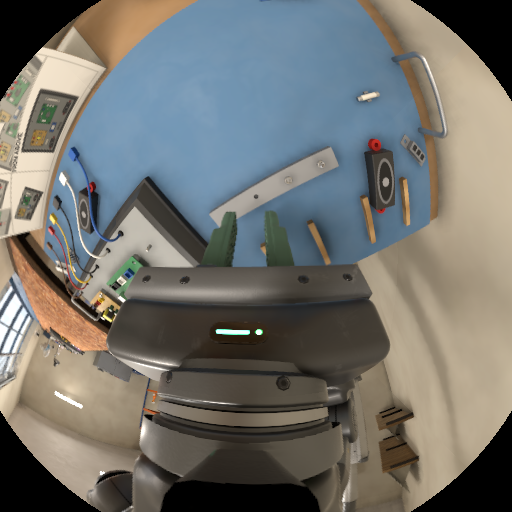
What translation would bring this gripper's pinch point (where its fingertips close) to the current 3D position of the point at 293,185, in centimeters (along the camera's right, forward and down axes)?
(4.6, 2.4, -4.6)

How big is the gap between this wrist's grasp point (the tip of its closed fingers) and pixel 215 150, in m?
0.092

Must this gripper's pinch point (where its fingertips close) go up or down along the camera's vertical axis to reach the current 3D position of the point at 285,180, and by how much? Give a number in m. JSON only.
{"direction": "up", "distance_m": 0.047}

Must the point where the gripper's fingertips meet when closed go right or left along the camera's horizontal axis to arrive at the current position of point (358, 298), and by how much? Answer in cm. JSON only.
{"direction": "right", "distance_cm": 4.7}

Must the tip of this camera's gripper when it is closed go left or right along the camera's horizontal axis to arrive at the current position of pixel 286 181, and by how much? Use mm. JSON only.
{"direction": "right", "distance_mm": 37}

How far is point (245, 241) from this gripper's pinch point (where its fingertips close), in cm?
8.7

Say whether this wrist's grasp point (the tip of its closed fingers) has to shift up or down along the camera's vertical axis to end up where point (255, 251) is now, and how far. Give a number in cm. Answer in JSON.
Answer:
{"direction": "down", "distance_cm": 2.5}

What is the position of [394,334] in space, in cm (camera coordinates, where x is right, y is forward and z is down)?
(85.6, 80.8, 48.5)

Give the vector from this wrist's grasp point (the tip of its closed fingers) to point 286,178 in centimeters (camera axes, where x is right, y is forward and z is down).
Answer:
(3.7, 1.3, -4.9)

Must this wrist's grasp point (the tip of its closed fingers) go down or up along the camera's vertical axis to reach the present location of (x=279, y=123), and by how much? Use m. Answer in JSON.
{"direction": "up", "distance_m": 0.105}

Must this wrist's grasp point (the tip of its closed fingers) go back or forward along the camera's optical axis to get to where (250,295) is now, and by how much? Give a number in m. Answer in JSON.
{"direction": "back", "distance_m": 0.094}

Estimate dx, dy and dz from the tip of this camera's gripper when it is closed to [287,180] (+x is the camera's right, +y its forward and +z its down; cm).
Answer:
(3.8, 1.7, -4.8)

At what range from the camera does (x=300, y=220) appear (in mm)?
225

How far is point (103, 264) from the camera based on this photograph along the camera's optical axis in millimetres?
239

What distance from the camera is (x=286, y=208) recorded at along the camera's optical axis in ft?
0.703

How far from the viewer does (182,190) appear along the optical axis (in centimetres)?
19.8

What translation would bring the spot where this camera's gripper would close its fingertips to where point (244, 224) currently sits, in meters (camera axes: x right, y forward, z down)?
(-0.010, 0.069, -0.009)
